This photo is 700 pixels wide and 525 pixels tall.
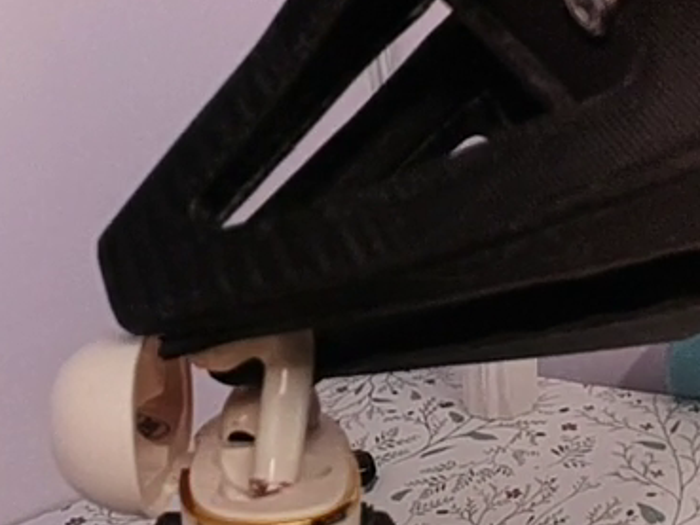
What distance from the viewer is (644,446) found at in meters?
0.55

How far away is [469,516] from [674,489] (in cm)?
17.3

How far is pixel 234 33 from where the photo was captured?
68.6 centimetres

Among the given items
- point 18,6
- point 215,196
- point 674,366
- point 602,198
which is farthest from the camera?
point 674,366

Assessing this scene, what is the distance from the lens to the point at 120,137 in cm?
59.6

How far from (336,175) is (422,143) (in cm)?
1.7

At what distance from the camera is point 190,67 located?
64.9 centimetres

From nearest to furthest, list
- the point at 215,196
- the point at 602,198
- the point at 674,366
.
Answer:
the point at 602,198 → the point at 215,196 → the point at 674,366

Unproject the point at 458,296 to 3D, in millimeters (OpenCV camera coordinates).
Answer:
(11, 3, 64)

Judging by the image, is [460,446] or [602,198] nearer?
[602,198]

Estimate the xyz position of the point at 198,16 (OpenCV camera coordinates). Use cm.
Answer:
(-16.1, -26.6, 65.0)

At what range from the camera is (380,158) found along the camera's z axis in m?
0.09

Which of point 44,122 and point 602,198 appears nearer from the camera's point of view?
point 602,198

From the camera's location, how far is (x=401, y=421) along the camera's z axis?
0.69m

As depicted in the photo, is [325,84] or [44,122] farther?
[44,122]

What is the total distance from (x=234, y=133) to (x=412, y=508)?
50.7cm

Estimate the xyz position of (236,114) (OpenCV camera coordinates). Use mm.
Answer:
(-13, -17, 73)

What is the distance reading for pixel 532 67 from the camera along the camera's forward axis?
0.07 metres

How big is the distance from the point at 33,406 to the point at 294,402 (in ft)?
1.84

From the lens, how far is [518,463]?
1.855 ft

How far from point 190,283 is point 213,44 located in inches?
25.82

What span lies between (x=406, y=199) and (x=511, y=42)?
31 mm

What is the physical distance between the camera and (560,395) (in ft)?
2.26
